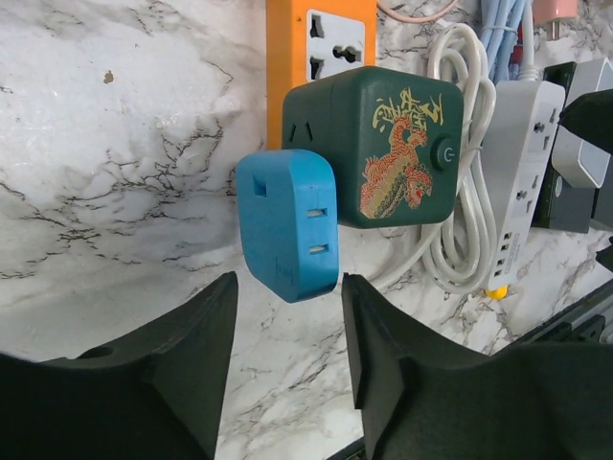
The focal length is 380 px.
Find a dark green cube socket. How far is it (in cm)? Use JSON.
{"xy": [386, 126], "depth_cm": 12.8}
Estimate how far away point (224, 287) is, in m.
0.128
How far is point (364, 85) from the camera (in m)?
0.122
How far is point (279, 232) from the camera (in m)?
0.134
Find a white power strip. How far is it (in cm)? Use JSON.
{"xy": [518, 143], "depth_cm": 26.1}
